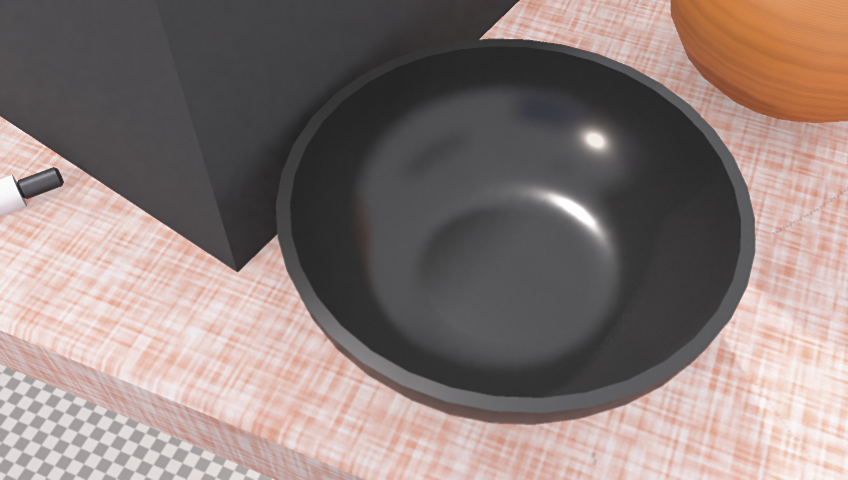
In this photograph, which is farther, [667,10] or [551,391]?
[667,10]

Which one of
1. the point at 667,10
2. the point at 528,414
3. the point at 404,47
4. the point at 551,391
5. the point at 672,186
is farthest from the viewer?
the point at 667,10

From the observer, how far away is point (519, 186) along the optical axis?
0.233 m

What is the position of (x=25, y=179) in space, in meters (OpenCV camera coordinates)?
(-0.105, -0.016, 0.231)

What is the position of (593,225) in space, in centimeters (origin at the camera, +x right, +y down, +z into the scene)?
(4.3, -0.4, 22.5)

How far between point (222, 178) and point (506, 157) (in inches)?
3.03

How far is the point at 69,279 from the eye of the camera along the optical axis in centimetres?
22.0

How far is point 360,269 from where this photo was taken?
21.2 cm

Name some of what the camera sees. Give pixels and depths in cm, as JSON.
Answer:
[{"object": "plug", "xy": [27, 189], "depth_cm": 23.0}]

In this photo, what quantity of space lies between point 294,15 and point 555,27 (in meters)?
0.114

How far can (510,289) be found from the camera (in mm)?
214

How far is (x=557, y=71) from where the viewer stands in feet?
0.736

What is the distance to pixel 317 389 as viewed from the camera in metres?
0.202

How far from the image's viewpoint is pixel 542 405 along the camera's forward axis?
0.162 meters

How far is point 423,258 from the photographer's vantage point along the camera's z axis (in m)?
0.219

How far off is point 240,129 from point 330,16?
0.111ft

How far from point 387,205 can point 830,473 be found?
0.119 m

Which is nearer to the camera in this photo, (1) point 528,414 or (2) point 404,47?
(1) point 528,414
